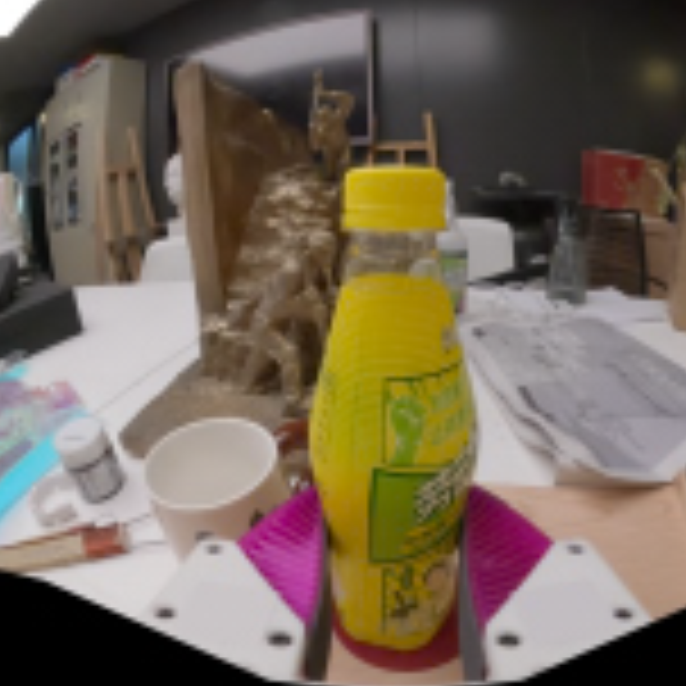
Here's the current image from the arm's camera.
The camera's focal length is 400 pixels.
Input: If you measured straight from the surface at (170,97) to the surface at (302,20) with a ruler, what would you get? I need it in m. Answer in a sentence.
Output: In the real scene, the surface at (170,97) and the surface at (302,20) are separated by 1.069 metres, point to point.
Input: If you measured straight from the surface at (324,306) to the surface at (515,102) with a ruler, what would you get? I need it in m. Answer in a sentence.
Output: In the real scene, the surface at (324,306) and the surface at (515,102) are separated by 2.198 metres, point to point.
Input: If you measured straight from the surface at (647,479) to the surface at (438,583) with a ruler, what would you get? I need it in m. Answer in a sentence.
Output: In the real scene, the surface at (647,479) and the surface at (438,583) are separated by 0.217 metres, point to point.
Input: Of the two, the surface at (324,306) and the surface at (647,479), which is closest to the camera? Answer in a sentence.
Output: Comparing the surface at (324,306) with the surface at (647,479), the nearer to the camera is the surface at (647,479).
Input: hey which is further back, the surface at (302,20) or the surface at (438,583)
Answer in a sentence.
Output: Measured from the camera, the farther of the surface at (302,20) and the surface at (438,583) is the surface at (302,20).
Input: What's the extra depth of the surface at (170,97) beyond the surface at (270,633)? I need it in m. Answer in a sentence.
Output: The extra depth of the surface at (170,97) over the surface at (270,633) is 2.174 metres.
Input: Does the surface at (515,102) fall at a range of less than 1.3 metres from the camera?
Output: No
